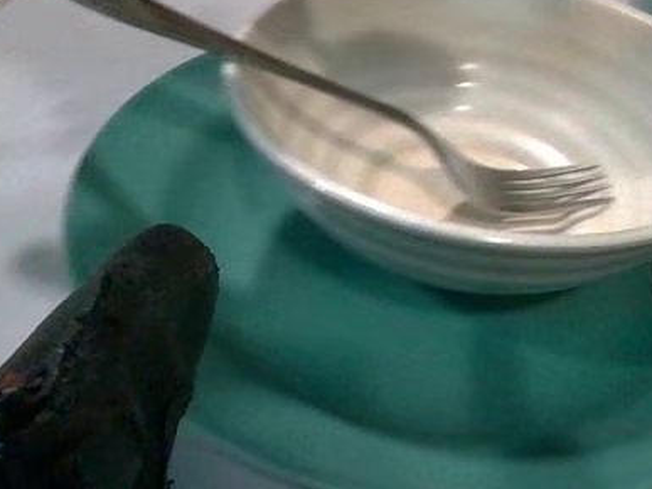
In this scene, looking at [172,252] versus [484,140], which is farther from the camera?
[484,140]

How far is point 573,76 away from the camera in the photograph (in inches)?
9.72

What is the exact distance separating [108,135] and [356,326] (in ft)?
0.333

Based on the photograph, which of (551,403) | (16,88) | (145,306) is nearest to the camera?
(145,306)

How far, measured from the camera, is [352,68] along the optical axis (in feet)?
0.801

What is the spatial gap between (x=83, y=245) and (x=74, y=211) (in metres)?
0.013

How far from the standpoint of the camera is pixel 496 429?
0.589 feet

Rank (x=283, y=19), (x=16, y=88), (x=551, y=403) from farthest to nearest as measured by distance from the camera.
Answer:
(x=16, y=88)
(x=283, y=19)
(x=551, y=403)

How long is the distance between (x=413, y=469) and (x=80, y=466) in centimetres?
10.1

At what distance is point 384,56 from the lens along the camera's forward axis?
0.249m

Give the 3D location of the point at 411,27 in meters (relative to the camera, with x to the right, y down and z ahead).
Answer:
(0.032, -0.081, 0.252)

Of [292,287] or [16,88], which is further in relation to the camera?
[16,88]

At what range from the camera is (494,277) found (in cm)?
16.9

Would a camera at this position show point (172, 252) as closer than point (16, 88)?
Yes

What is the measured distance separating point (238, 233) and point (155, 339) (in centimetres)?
14.9

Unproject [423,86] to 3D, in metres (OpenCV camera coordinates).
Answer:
(0.036, -0.059, 0.253)

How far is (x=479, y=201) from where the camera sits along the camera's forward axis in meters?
0.229

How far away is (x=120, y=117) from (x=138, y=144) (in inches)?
0.43

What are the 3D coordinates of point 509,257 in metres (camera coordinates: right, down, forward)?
(0.042, 0.003, 0.156)

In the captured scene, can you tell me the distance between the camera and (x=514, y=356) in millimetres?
197

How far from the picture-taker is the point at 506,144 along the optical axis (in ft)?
0.810

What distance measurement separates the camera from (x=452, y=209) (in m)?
0.229

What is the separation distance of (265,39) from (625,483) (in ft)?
0.527
